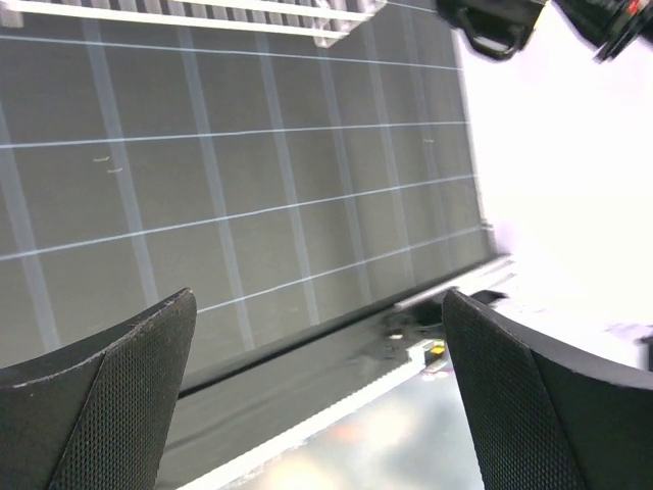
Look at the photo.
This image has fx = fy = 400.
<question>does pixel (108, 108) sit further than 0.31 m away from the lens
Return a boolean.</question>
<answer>True</answer>
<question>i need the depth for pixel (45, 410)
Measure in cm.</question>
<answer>Looks like 6.7 cm.</answer>
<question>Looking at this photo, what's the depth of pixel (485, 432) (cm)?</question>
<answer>Somewhere near 11.1 cm.</answer>
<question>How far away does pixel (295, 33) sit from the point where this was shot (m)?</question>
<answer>Roughly 0.550 m from the viewpoint.</answer>
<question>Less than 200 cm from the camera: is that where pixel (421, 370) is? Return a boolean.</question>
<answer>True</answer>
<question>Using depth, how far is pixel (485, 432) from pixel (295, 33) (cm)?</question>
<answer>Roughly 56.7 cm in a straight line.</answer>
